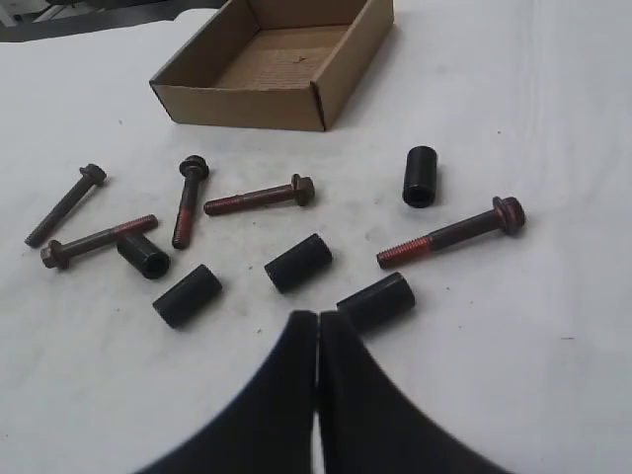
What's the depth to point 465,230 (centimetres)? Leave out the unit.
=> 24.5
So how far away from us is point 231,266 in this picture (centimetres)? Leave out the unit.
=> 28.3
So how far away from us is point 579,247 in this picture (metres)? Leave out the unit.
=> 0.230
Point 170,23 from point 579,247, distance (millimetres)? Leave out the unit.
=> 517
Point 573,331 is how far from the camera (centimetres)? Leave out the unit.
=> 20.3
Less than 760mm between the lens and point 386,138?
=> Yep
